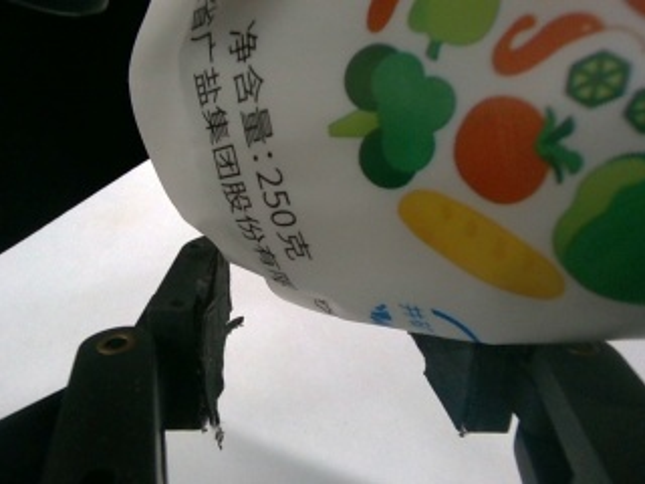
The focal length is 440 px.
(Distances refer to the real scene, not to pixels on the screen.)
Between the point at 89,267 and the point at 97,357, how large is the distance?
28.8 centimetres

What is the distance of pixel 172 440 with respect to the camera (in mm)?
181

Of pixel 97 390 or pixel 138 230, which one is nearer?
pixel 97 390

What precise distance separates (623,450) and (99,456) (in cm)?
6.3

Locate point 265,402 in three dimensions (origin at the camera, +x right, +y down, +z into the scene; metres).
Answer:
(-0.025, 0.070, 0.189)

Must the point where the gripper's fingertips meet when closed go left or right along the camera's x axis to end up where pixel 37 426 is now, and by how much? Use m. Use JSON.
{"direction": "left", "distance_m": 0.041}

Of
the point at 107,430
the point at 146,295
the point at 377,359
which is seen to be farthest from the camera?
the point at 146,295

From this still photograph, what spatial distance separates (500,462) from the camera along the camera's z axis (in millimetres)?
152

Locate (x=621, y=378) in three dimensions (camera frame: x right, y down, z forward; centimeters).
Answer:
(4.4, 2.0, 7.0)

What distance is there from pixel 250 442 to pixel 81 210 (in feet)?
1.102

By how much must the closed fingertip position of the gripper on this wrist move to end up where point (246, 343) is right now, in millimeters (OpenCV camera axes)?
(-37, 45, 107)

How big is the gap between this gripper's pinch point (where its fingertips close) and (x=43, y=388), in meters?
0.197

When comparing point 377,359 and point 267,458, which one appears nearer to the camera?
point 267,458

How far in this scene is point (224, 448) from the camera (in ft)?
0.571

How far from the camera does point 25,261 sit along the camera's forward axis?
348 mm

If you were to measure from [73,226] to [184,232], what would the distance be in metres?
0.135

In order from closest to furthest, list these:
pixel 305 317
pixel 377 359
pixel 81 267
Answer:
pixel 377 359
pixel 305 317
pixel 81 267

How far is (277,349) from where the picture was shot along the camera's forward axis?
0.697ft

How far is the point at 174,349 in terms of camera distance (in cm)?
7.6

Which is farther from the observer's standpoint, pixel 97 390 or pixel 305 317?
pixel 305 317

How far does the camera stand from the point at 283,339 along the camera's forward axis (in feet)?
0.713

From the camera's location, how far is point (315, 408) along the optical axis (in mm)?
182

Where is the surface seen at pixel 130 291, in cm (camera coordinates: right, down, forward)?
(-12.7, 3.3, 27.8)

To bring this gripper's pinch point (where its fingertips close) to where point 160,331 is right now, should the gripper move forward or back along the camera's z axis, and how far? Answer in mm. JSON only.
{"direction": "back", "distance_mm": 37}

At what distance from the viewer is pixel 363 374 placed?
19.2cm

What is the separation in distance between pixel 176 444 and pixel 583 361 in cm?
16.2

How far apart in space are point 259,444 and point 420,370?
0.240 feet
